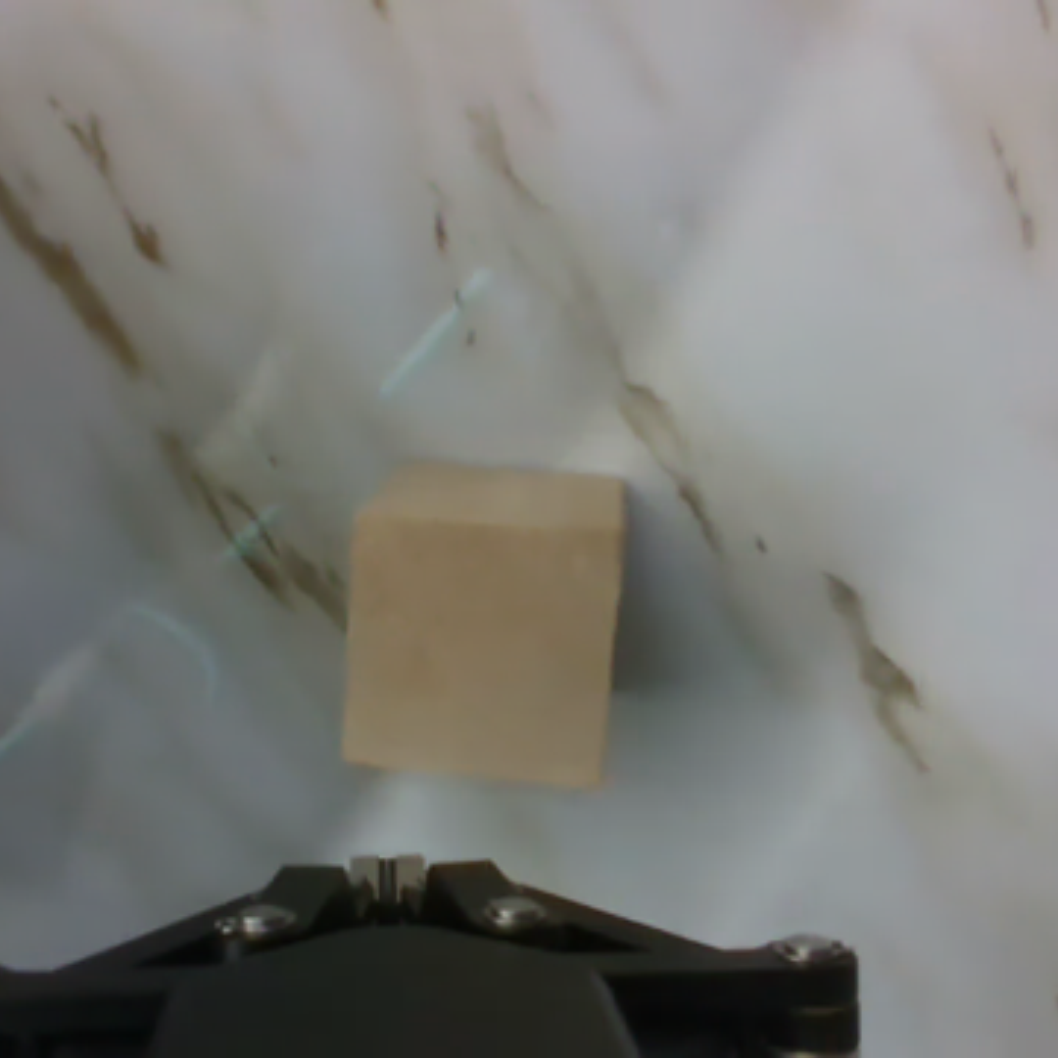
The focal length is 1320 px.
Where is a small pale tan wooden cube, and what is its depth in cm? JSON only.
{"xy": [492, 545], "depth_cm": 28.4}
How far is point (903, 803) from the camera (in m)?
0.344
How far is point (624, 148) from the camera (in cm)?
31.9
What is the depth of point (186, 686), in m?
0.365
